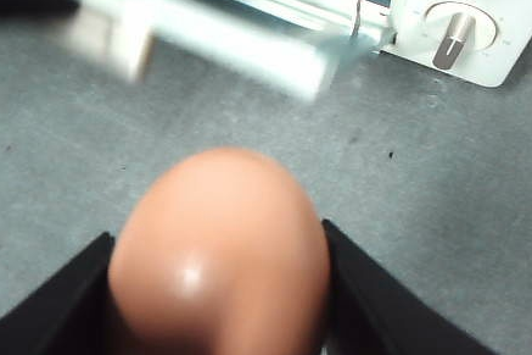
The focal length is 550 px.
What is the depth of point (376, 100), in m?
0.364
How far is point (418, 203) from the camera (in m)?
0.332
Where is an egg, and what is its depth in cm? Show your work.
Pixel: (220, 262)
Edges: (108, 276), (329, 276)
Apparent size = 329 - 108 = 221 px
Real size: about 3.9 cm
Depth = focal length * real size / apparent size = 550 * 3.9 / 221 = 9.7 cm
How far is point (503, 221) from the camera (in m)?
0.320
